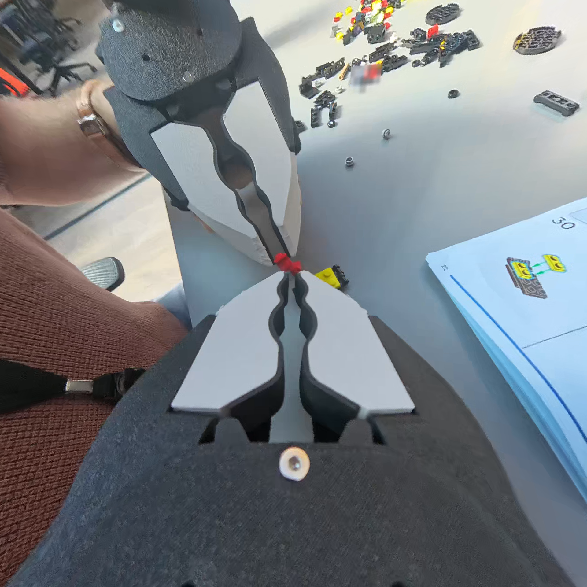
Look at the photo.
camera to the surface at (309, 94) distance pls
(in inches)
11.1
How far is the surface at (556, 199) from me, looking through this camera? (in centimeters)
15.7
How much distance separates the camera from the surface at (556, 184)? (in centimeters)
16.1
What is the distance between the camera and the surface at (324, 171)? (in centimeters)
22.9
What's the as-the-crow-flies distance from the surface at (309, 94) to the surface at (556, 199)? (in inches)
10.1
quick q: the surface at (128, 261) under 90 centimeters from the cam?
No.
